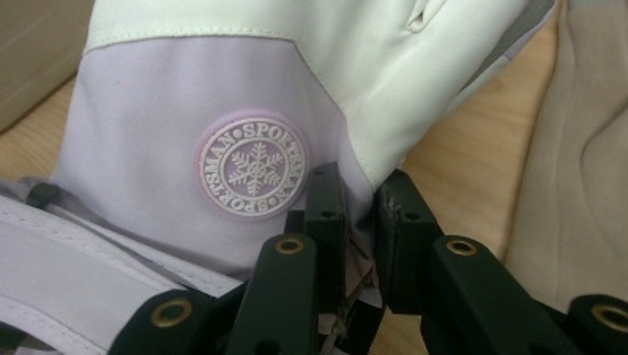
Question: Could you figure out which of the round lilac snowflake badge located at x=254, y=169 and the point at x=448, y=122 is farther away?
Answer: the point at x=448, y=122

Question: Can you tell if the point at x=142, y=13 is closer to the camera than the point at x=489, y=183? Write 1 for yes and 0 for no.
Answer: 1

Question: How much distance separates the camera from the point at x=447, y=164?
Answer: 16 centimetres

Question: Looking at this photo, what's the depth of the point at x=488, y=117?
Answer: 17 centimetres

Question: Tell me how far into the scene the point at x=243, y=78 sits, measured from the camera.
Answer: 8 centimetres

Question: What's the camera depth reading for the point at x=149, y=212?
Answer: 9 centimetres

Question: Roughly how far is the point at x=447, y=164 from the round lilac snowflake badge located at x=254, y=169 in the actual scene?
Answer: 11 centimetres

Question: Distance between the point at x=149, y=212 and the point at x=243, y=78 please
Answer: 4 centimetres

